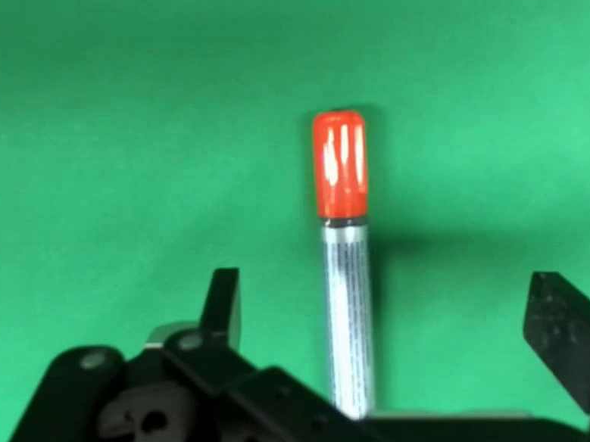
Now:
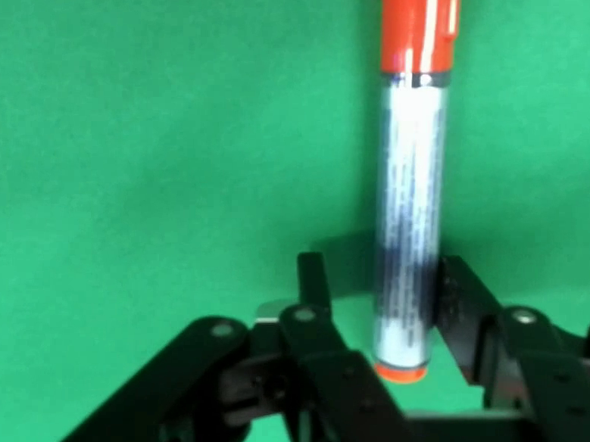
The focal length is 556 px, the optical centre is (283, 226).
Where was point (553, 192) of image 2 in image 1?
[464, 306]
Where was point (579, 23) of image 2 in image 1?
[471, 182]
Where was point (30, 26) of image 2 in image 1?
[83, 171]
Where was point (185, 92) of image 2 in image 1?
[184, 219]
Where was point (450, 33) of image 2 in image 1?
[363, 191]
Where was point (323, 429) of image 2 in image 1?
on the gripper
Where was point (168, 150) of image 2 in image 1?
[171, 259]
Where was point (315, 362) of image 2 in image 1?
on the gripper
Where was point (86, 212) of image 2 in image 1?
[112, 299]
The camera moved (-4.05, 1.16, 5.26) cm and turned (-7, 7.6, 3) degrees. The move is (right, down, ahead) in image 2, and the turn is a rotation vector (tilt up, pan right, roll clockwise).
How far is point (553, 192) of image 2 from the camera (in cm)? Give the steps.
Same point in image 1: (464, 306)
Lens distortion: small
Without the rotation = (464, 306) rotated by (7, -7.6, -3) degrees = (386, 229)
Parallax in x = 386 - 553 = -167 px
Pixels from centre = 386 - 283 = 103 px
Depth = (focal length · move right - pixels from centre · move ahead) / parallax = (556 · (-4.05) - 103 · 5.26) / (-167) = (-2251.8 - 541.78) / (-167) = -2793.58 / (-167) = 16.7 cm
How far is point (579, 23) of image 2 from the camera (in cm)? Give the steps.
Same point in image 1: (471, 182)
Lens distortion: small
Without the rotation = (471, 182) rotated by (7, -7.6, -3) degrees = (390, 108)
Parallax in x = 390 - 579 = -189 px
Pixels from centre = 390 - 283 = 107 px
Depth = (focal length · move right - pixels from centre · move ahead) / parallax = (556 · (-4.05) - 107 · 5.26) / (-189) = (-2251.8 - 562.82) / (-189) = -2814.62 / (-189) = 14.9 cm
